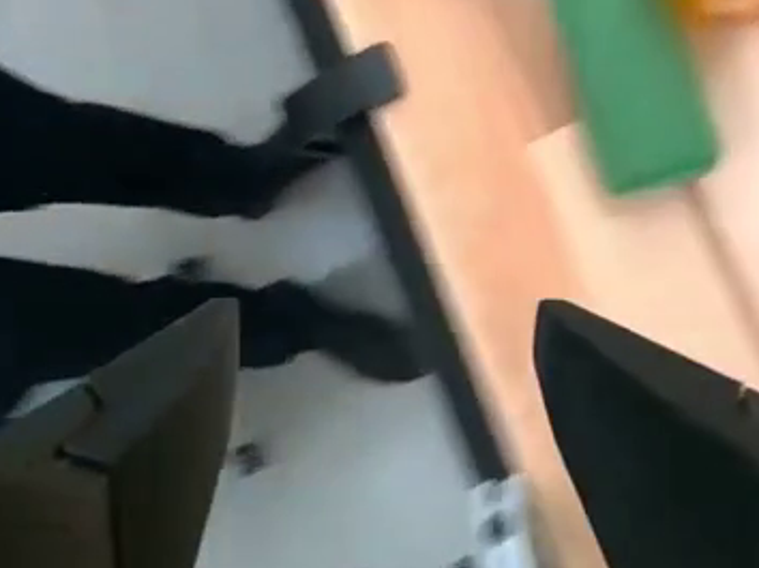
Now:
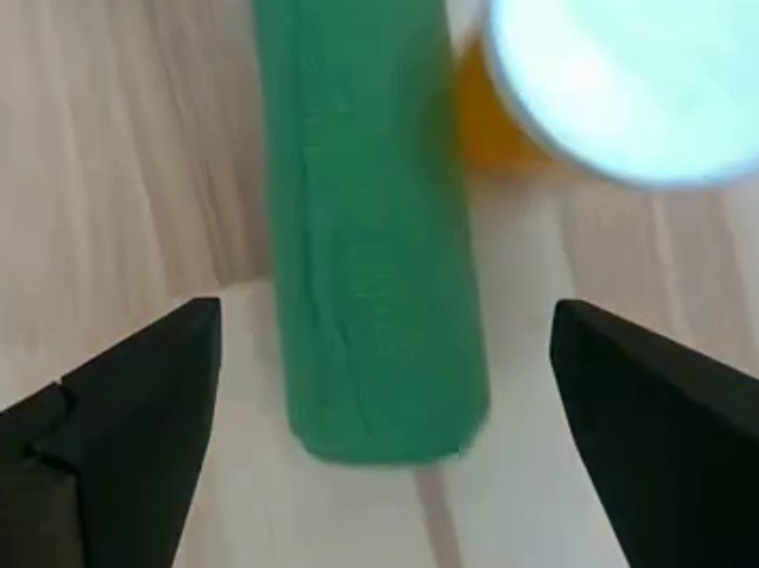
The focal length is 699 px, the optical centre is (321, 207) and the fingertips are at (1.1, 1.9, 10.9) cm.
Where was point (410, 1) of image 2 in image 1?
out of view
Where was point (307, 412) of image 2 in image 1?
[610, 168]
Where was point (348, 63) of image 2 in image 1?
out of view
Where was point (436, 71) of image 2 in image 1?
out of view
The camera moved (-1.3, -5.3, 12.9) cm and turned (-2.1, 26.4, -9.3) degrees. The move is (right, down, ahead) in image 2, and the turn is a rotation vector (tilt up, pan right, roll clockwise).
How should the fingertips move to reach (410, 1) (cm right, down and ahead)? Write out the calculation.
In image 1: out of view, so can't triangulate
Estimated depth ≈ 11.7 cm
Right of the camera = (x - centre x) · depth / focal length = (410 - 321) · 11.7 / 699 = 1.5 cm
Down from the camera = (y - centre y) · depth / focal length = (1 - 207) · 11.7 / 699 = -3.4 cm
From the fingertips = (right, down, depth) - fingertips = (1.5, -3.4, 11.7) - (1.1, 1.9, 10.9) = (0.4, -5.3, 0.8) cm
Between the fingers? no
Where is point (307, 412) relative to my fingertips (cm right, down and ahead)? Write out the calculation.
In image 1: (610, 168)
Lens distortion: small
Corrected for the turn = (610, 168) rotated by (2.1, -26.4, 9.3) degrees = (279, 164)
Disparity in y = 164 - 412 = -248 px
Pixels from centre = 164 - 207 = -43 px
Depth = (focal length · move down - pixels from centre · move ahead) / disparity = (699 · (-5.3) - (-43) · 12.9) / (-248) = (-3704.7 - (-554.7)) / (-248) = -3150 / (-248) = 12.7 cm
Right of the camera = (x - centre x) · depth / focal length = (307 - 321) · 12.7 / 699 = -0.3 cm
Down from the camera = (y - centre y) · depth / focal length = (412 - 207) · 12.7 / 699 = 3.7 cm
From the fingertips = (right, down, depth) - fingertips = (-0.3, 3.7, 12.7) - (1.1, 1.9, 10.9) = (-1.4, 1.8, 1.8) cm
Between the fingers? no
